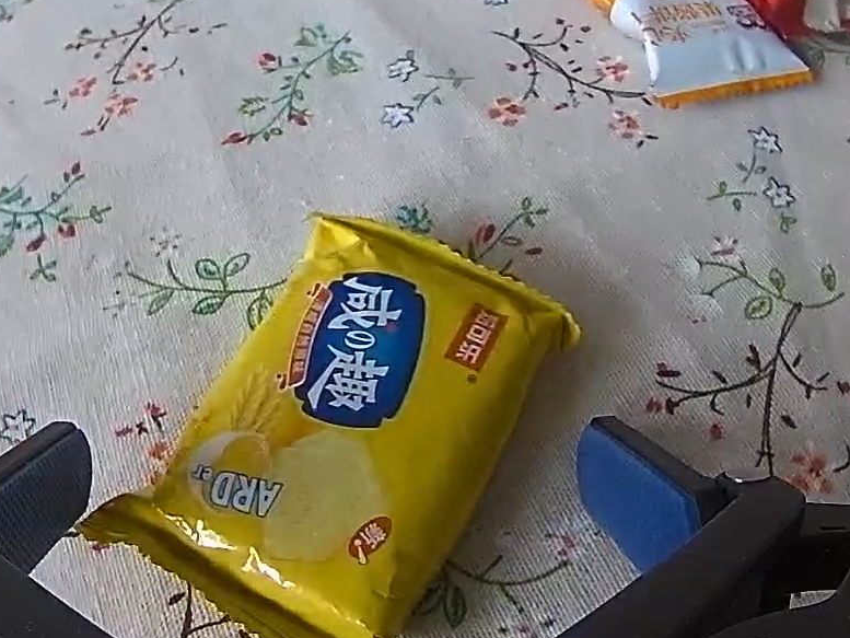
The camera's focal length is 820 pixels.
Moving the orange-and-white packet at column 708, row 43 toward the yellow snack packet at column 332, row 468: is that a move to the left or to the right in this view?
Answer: left
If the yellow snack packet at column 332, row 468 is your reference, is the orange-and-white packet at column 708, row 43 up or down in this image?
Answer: up
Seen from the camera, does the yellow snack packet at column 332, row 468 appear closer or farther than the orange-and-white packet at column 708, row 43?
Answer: closer
